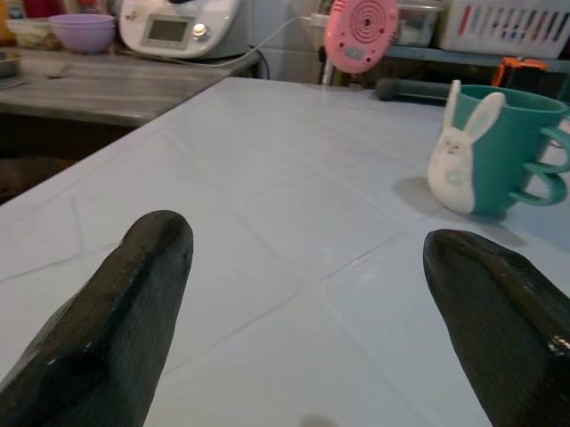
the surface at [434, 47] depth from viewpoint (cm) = 71
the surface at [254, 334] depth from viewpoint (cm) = 18
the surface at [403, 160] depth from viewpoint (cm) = 40
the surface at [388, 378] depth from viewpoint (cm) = 16
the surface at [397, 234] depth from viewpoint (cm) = 27
